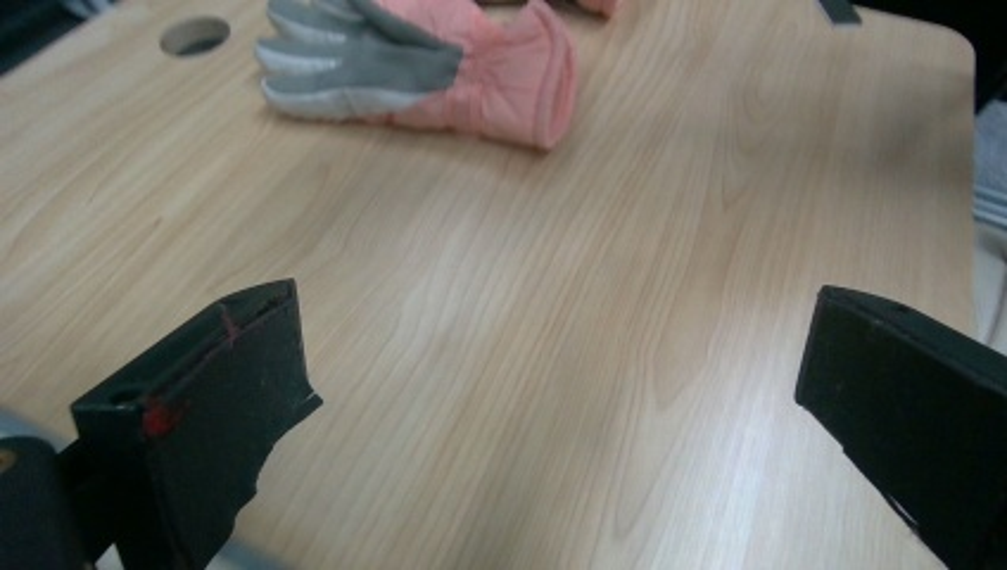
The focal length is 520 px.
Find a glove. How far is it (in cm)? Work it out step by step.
Position in the image: (404, 62)
Opposite edges: (271, 74), (573, 74)
Size in the image = 573 - 271 = 302 px
Actual size ~ 18.8 cm
Depth = focal length * actual size / size in the image = 520 * 18.8 / 302 = 32.4 cm
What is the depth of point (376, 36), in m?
0.316
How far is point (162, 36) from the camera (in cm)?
37.8
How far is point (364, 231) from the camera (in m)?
0.281
